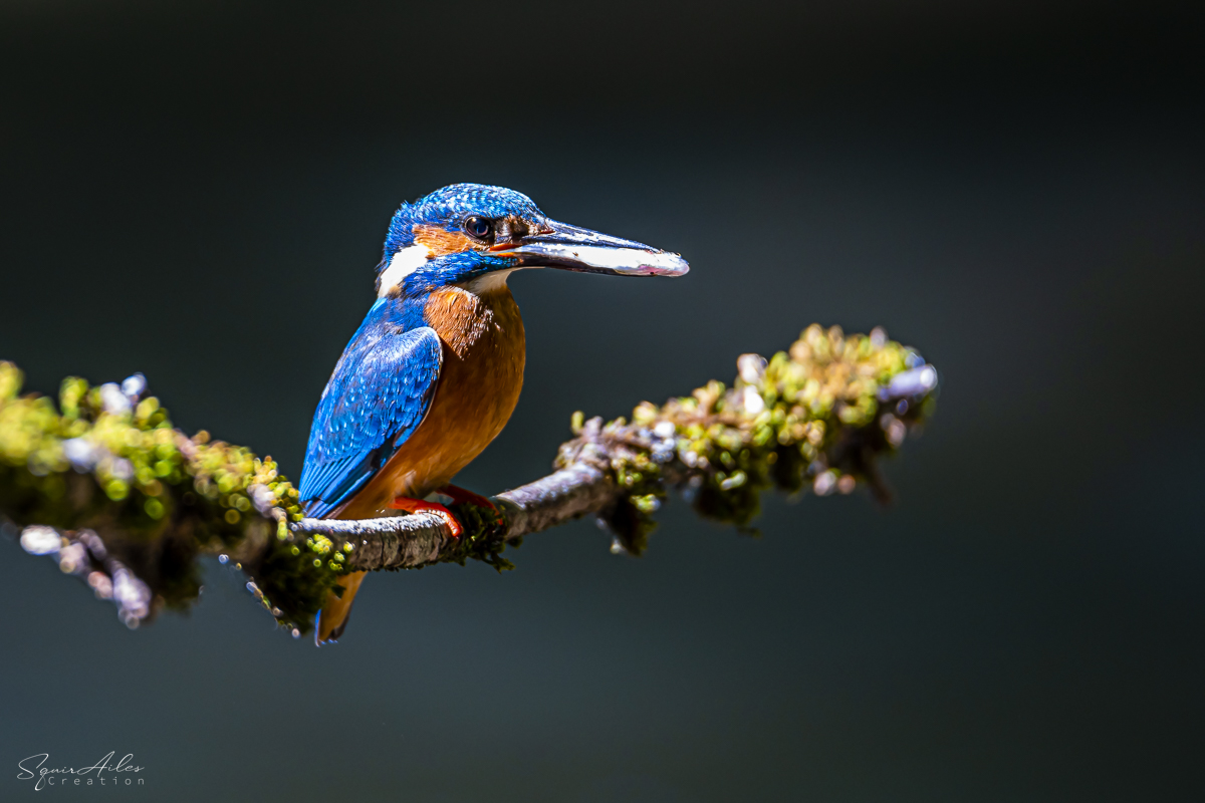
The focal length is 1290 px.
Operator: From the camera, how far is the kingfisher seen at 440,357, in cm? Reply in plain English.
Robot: The range from the camera to the kingfisher seen at 440,357 is 29.8 cm.
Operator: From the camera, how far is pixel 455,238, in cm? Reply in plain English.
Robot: The range from the camera to pixel 455,238 is 31.0 cm.
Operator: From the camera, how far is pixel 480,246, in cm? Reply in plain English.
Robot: The range from the camera to pixel 480,246 is 30.8 cm.
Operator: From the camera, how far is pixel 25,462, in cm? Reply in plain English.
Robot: The range from the camera to pixel 25,462 is 21.3 cm.
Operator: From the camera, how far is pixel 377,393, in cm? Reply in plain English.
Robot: The range from the camera to pixel 377,393 is 29.9 cm.
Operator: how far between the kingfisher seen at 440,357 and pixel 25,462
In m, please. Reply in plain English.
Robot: From the kingfisher seen at 440,357 to pixel 25,462 it is 0.105 m.
